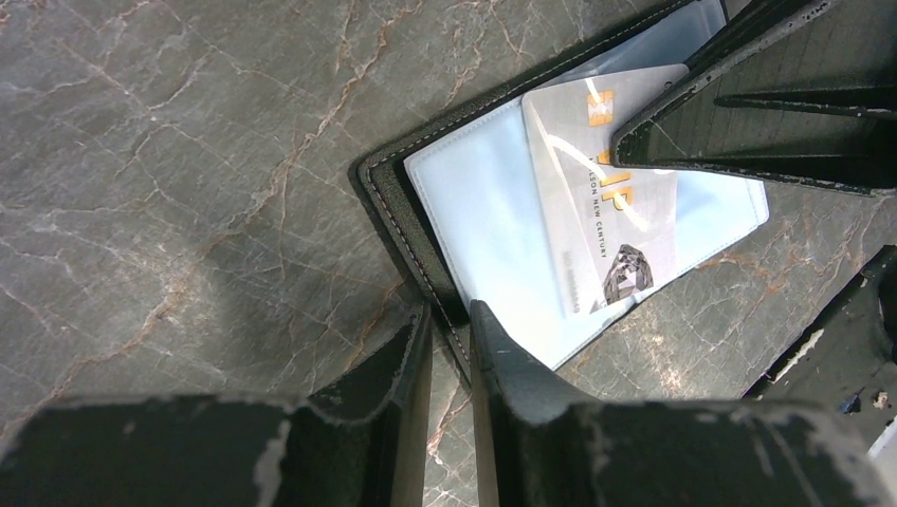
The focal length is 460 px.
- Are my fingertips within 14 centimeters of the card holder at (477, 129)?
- yes
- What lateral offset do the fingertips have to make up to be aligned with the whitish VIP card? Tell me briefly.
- Looks like 5.9 centimeters right.
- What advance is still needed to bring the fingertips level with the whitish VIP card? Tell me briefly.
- Looks like 4.1 centimeters.
